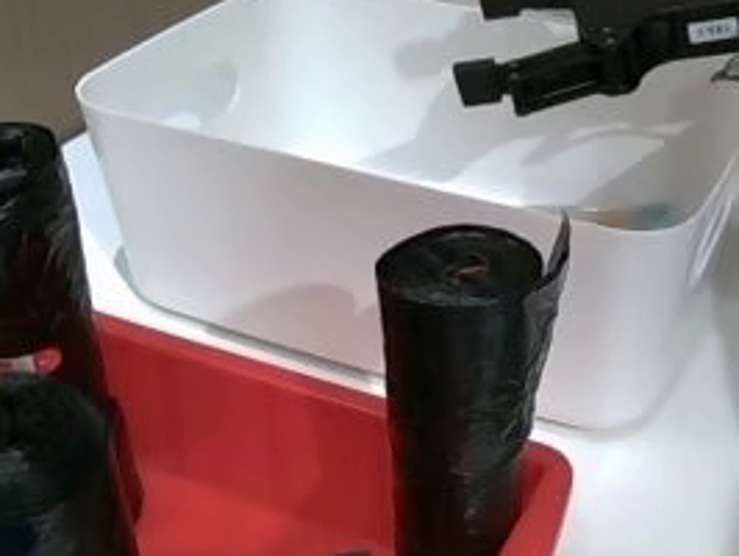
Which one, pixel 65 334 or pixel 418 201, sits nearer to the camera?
pixel 65 334

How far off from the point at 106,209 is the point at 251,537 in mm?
280

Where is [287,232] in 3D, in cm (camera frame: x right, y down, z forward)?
(-3.5, -2.1, 49.9)

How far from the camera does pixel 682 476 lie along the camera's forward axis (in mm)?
458

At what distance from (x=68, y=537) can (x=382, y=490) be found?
0.581ft

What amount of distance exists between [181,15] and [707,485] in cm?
53.2

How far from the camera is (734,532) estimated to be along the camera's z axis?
16.90 inches

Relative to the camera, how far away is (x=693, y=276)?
455mm

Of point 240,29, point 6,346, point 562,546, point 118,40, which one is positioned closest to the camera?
point 6,346

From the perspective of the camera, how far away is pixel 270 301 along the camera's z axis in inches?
20.94

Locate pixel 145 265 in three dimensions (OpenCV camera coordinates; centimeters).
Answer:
(-10.7, -0.7, 56.4)

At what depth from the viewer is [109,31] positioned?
0.76 m

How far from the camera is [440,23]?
2.066 feet

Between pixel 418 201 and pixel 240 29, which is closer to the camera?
pixel 418 201

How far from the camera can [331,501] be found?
17.23 inches

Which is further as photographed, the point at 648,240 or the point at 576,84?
the point at 576,84

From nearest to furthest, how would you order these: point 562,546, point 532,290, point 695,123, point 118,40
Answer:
1. point 532,290
2. point 562,546
3. point 695,123
4. point 118,40

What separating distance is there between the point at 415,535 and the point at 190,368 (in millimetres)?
131

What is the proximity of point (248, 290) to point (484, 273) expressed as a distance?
0.24 m

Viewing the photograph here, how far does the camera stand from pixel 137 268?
0.57 metres

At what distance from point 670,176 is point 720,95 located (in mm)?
58

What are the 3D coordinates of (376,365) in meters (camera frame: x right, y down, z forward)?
(0.005, 0.040, 0.522)

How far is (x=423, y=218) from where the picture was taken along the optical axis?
0.46 meters
